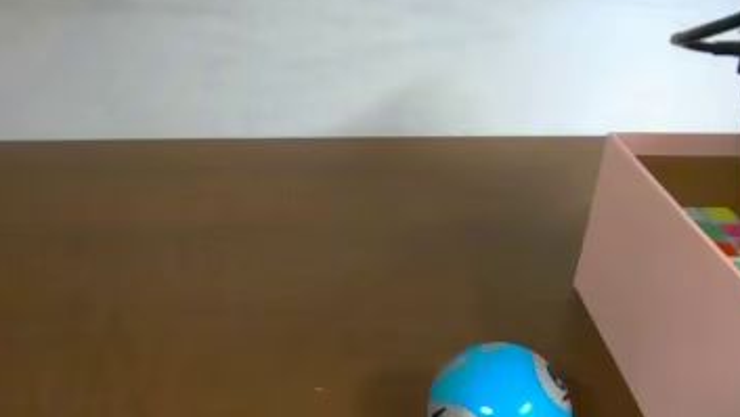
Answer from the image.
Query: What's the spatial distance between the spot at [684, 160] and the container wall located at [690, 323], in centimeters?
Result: 12.4
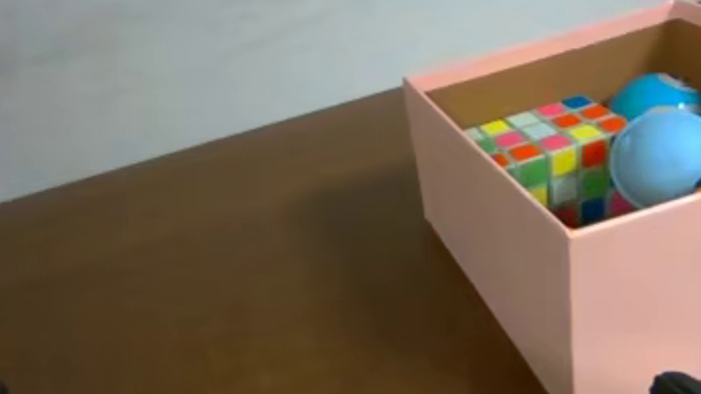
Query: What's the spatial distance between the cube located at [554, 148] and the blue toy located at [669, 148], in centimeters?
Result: 6.2
